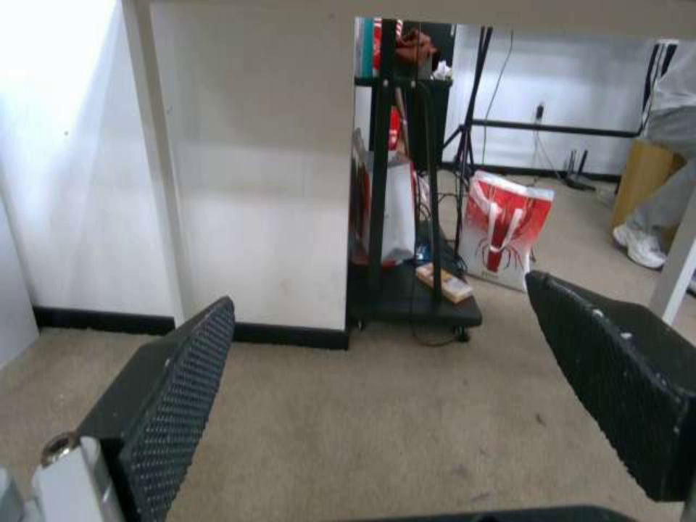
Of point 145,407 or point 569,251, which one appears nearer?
point 145,407

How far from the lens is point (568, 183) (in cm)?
269.9

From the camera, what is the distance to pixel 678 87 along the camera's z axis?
1.585 metres

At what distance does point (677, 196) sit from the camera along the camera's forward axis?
4.889 ft

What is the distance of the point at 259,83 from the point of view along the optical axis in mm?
798

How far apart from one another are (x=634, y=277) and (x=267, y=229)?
1581mm

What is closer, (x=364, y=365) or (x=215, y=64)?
(x=215, y=64)

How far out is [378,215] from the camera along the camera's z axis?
39.90 inches

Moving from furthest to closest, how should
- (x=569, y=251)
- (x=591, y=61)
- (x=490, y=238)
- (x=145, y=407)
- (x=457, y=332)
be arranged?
(x=591, y=61), (x=569, y=251), (x=490, y=238), (x=457, y=332), (x=145, y=407)

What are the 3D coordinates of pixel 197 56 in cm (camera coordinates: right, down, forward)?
(-34.2, -35.6, 78.2)

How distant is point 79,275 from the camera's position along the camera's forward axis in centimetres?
96.5

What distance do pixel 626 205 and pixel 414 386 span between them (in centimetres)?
159.4

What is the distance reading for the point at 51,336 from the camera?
984mm

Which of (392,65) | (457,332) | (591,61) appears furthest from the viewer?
(591,61)

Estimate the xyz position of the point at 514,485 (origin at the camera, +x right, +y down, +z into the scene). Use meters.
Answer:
(0.338, 0.335, 0.721)

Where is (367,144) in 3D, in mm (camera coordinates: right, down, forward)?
(68, -345, 1317)

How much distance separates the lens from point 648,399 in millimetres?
70

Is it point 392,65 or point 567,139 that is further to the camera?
point 567,139

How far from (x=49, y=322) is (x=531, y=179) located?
9.950 ft

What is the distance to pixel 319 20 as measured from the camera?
2.475 feet

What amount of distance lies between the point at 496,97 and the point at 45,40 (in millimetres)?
2758

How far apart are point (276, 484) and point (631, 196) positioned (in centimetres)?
198.1

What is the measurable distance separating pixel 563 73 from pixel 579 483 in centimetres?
267.6
